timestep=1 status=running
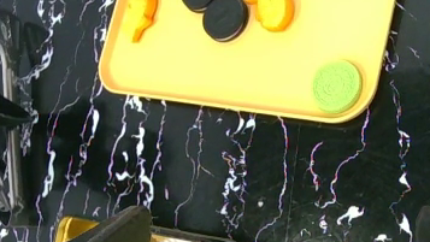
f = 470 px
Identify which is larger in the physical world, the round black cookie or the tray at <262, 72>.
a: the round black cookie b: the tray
b: the tray
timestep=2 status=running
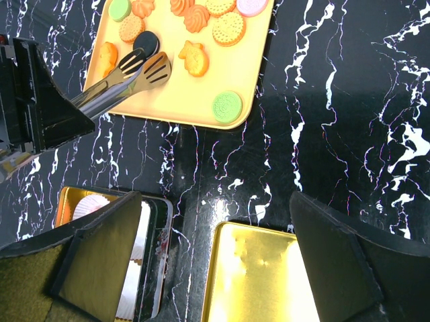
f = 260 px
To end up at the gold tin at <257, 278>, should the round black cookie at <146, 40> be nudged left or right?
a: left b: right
b: right
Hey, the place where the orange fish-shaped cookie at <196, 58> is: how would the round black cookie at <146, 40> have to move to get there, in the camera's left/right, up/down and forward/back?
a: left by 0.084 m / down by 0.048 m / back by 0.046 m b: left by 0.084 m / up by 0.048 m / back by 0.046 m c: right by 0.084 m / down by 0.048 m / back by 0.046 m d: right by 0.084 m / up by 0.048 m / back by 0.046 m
c: right by 0.084 m / down by 0.048 m / back by 0.046 m
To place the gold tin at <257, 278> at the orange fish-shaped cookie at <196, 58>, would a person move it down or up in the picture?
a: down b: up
b: up
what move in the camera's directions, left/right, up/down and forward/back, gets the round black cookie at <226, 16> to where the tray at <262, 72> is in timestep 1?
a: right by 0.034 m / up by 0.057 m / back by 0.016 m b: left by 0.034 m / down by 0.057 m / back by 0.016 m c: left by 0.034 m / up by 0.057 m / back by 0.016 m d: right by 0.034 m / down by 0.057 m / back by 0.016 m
d: right by 0.034 m / down by 0.057 m / back by 0.016 m
